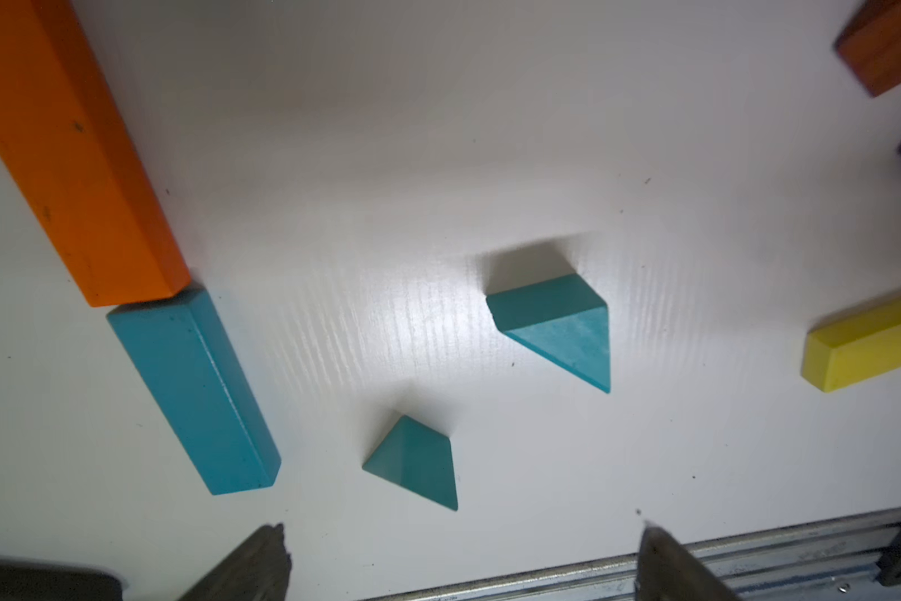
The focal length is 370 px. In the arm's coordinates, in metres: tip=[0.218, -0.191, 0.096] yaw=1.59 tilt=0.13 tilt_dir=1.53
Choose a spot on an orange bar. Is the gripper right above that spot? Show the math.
Orange bar: at (59, 146)
Going straight down, the gripper lands at: (436, 361)
Offset right in the picture ≈ -0.106 m
Offset up in the picture ≈ 0.084 m
Picture right, in the arm's axes = (cos(yaw), sin(yaw)) = (cos(1.59), sin(1.59)) = (-0.019, 1.000)
Picture up, in the arm's axes = (-sin(yaw), cos(yaw)) = (-1.000, -0.019)
Move = offset right * picture right + offset up * picture up = -0.106 * (-0.019, 1.000) + 0.084 * (-1.000, -0.019) = (-0.082, -0.108) m
Goal = tip + move = (0.218, -0.191) + (-0.082, -0.108) = (0.136, -0.299) m
Distance to move = sqrt((-0.082)^2 + (-0.108)^2) = 0.136 m
Lined up (within 0.02 m)? 0.136 >= 0.02, so no
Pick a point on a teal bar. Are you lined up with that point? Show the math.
Teal bar: at (193, 389)
Going straight down, the gripper lands at: (436, 361)
Offset right in the picture ≈ -0.097 m
Offset up in the picture ≈ 0.002 m
Picture right, in the arm's axes = (cos(yaw), sin(yaw)) = (cos(1.59), sin(1.59)) = (-0.019, 1.000)
Picture up, in the arm's axes = (-sin(yaw), cos(yaw)) = (-1.000, -0.019)
Move = offset right * picture right + offset up * picture up = -0.097 * (-0.019, 1.000) + 0.002 * (-1.000, -0.019) = (0.000, -0.097) m
Goal = tip + move = (0.218, -0.191) + (0.000, -0.097) = (0.218, -0.288) m
Distance to move = sqrt(0.000^2 + (-0.097)^2) = 0.097 m
Lined up (within 0.02 m)? 0.097 >= 0.02, so no
